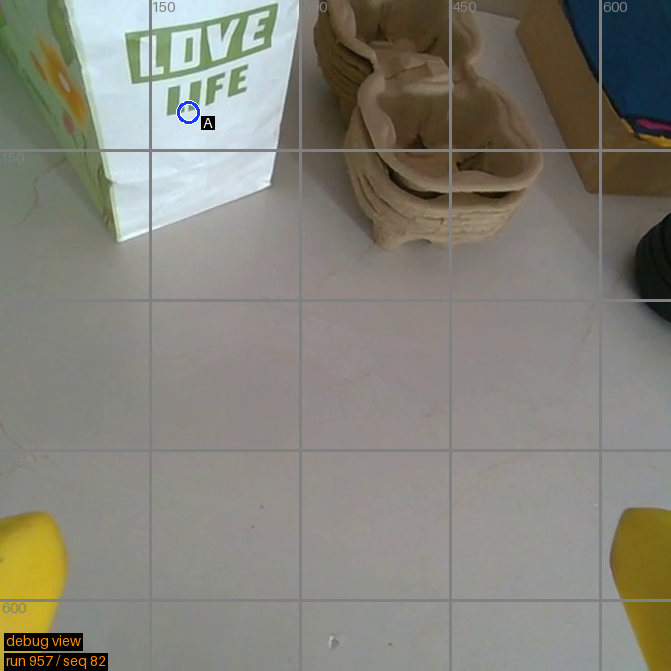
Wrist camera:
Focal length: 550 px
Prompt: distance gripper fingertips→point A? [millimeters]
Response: 239 millimeters

